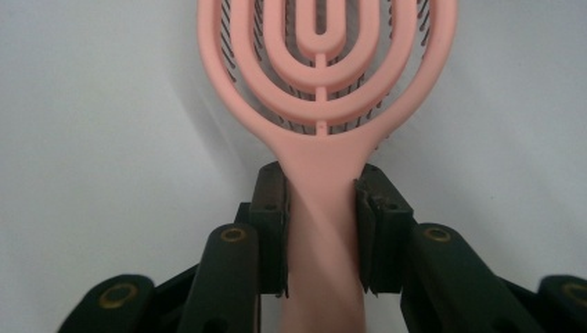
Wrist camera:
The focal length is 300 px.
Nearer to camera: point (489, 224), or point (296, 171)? point (296, 171)
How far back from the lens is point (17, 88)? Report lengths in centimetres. 11.9
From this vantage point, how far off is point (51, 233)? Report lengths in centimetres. 10.9
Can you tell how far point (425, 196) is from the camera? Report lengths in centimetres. 11.1
